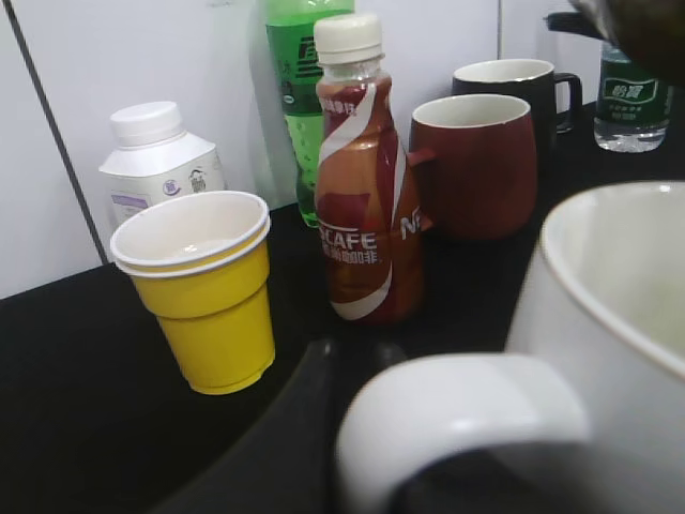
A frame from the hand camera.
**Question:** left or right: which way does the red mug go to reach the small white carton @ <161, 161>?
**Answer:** left

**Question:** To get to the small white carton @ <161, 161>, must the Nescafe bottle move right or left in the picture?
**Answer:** left

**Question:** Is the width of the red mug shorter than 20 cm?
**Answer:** yes

